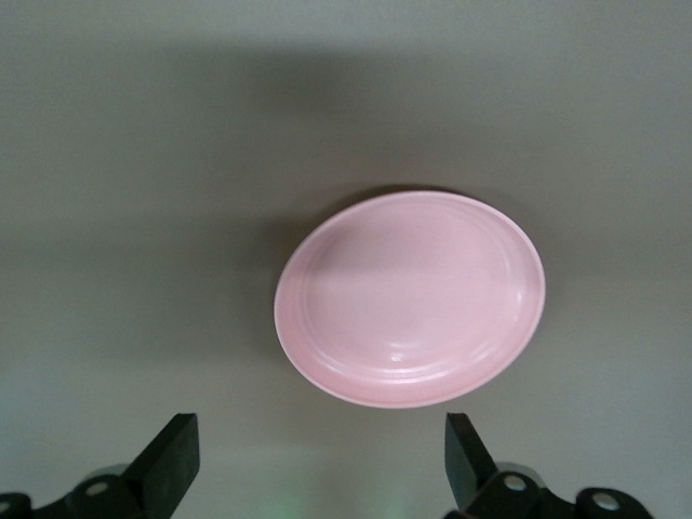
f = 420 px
Tell me the distance from the viewpoint to the surface at x=84, y=363. Give it in m. Reply in plain English. Roughly 0.347 metres.
Along the viewing direction, how far away is the surface at x=487, y=25? Give it in m. Reply in plain English. Depth: 0.232 metres.
I'd like the distance from the camera to the plate seen at x=409, y=298. Give it in m. Reply in plain English. Roughly 0.325 metres from the viewpoint.
Roughly how much farther back than the surface at x=555, y=45 is the surface at x=308, y=342? Give it in m. Reply in plain English. 0.091 metres behind.
Tell me if the surface at x=393, y=500 is beyond 0.77 metres from the camera. Return a boolean. false
